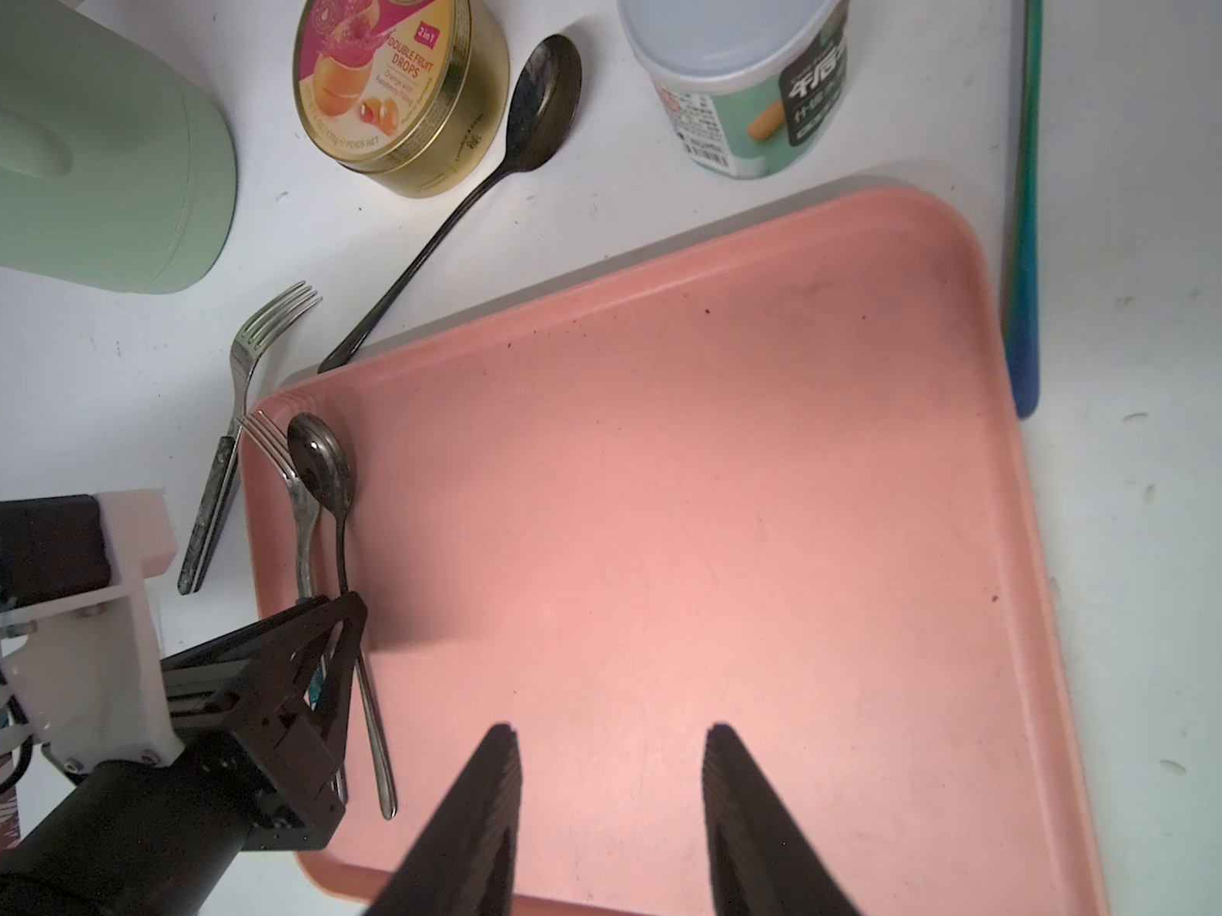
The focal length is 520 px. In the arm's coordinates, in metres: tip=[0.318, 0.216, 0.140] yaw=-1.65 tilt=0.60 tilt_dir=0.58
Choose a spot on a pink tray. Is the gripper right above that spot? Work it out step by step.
Pink tray: at (691, 517)
Spot straight below the gripper: (732, 591)
Error right in the image ≈ -0.018 m
Error up in the image ≈ 0.028 m
Image right, in the arm's axes = (cos(yaw), sin(yaw)) = (cos(-1.65), sin(-1.65)) = (-0.079, -0.997)
Image up, in the arm's axes = (-sin(yaw), cos(yaw)) = (0.997, -0.079)
Move = error right × image right + error up × image up = -0.018 × (-0.079, -0.997) + 0.028 × (0.997, -0.079) = (0.029, 0.016) m
Goal = tip + move = (0.318, 0.216) + (0.029, 0.016) = (0.347, 0.232) m
Length of the move = √(0.029² + 0.016²) = 0.033 m
Lined up (within 0.02 m)? 0.033 ≥ 0.02, so no
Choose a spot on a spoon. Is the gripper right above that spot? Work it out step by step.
Spoon: at (547, 91)
Spot straight below the gripper: (732, 591)
Error right in the image ≈ -0.076 m
Error up in the image ≈ 0.197 m
Image right, in the arm's axes = (cos(yaw), sin(yaw)) = (cos(-1.65), sin(-1.65)) = (-0.079, -0.997)
Image up, in the arm's axes = (-sin(yaw), cos(yaw)) = (0.997, -0.079)
Move = error right × image right + error up × image up = -0.076 × (-0.079, -0.997) + 0.197 × (0.997, -0.079) = (0.202, 0.060) m
Goal = tip + move = (0.318, 0.216) + (0.202, 0.060) = (0.520, 0.276) m
Length of the move = √(0.202² + 0.060²) = 0.211 m
Lined up (within 0.02 m)? 0.211 ≥ 0.02, so no
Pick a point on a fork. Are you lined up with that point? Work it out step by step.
Fork: at (285, 309)
Spot straight below the gripper: (732, 591)
Error right in the image ≈ -0.260 m
Error up in the image ≈ 0.131 m
Image right, in the arm's axes = (cos(yaw), sin(yaw)) = (cos(-1.65), sin(-1.65)) = (-0.079, -0.997)
Image up, in the arm's axes = (-sin(yaw), cos(yaw)) = (0.997, -0.079)
Move = error right × image right + error up × image up = -0.260 × (-0.079, -0.997) + 0.131 × (0.997, -0.079) = (0.151, 0.249) m
Goal = tip + move = (0.318, 0.216) + (0.151, 0.249) = (0.469, 0.465) m
Length of the move = √(0.151² + 0.249²) = 0.291 m
Lined up (within 0.02 m)? 0.291 ≥ 0.02, so no
